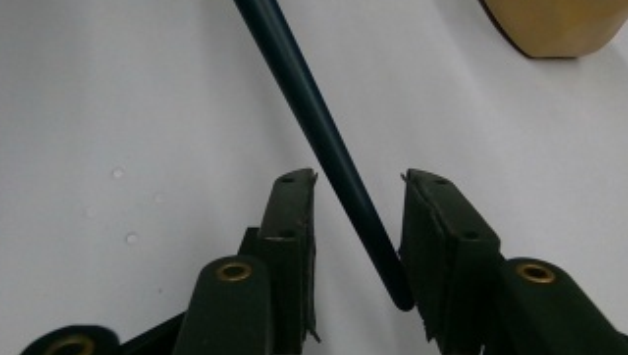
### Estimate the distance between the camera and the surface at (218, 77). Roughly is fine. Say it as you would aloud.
six inches

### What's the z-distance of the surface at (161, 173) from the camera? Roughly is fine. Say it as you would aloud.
five inches

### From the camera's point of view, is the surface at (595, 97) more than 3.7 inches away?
yes

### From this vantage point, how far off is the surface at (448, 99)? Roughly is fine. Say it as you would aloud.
eight inches

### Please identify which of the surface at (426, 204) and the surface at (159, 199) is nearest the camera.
the surface at (426, 204)

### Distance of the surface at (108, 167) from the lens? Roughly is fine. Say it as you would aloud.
five inches

